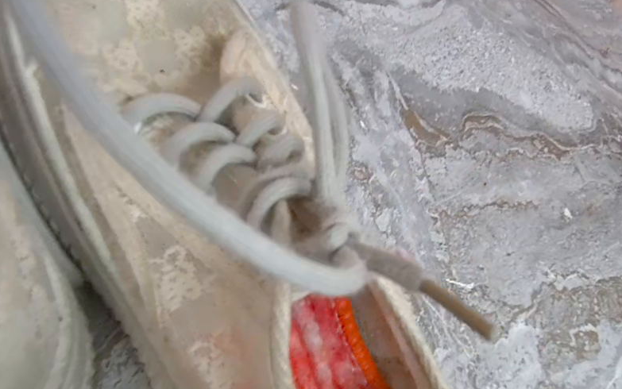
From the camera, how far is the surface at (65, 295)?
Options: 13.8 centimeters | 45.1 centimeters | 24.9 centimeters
13.8 centimeters
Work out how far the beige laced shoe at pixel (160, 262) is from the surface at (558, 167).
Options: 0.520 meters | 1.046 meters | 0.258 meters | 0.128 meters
0.258 meters
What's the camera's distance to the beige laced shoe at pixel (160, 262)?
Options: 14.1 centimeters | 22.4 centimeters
14.1 centimeters
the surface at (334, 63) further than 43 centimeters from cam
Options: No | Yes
No
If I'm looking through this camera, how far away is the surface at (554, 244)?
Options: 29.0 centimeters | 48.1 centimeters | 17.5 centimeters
29.0 centimeters
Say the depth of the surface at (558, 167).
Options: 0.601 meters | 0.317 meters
0.317 meters
